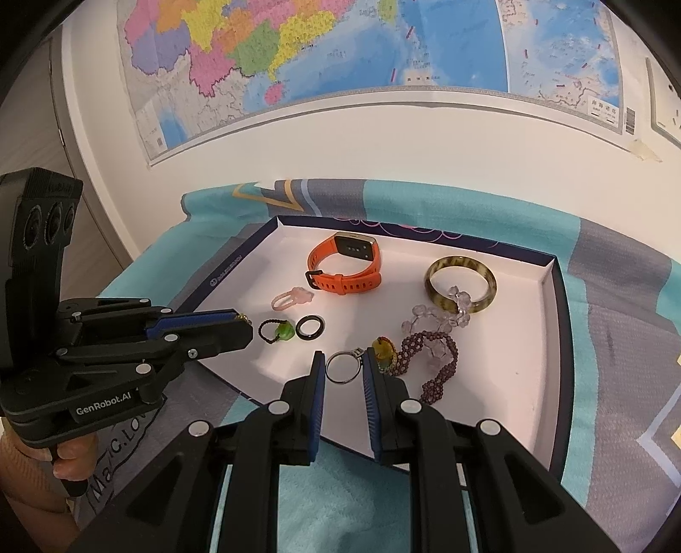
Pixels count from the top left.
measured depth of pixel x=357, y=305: 21 centimeters
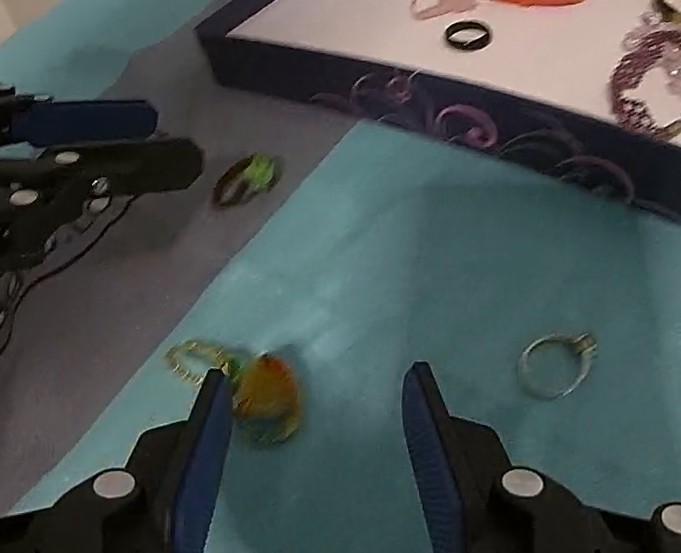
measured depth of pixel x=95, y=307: 18 centimeters
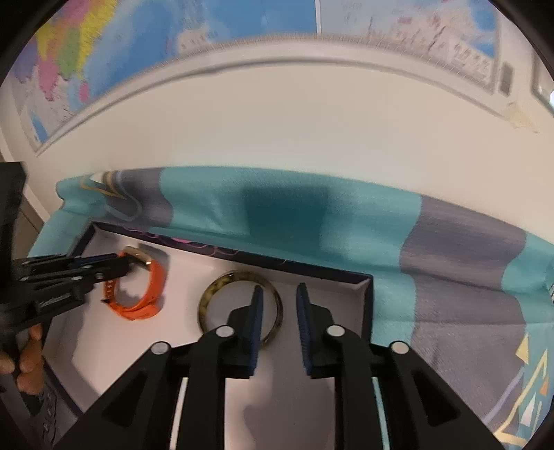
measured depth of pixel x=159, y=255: 18 centimeters
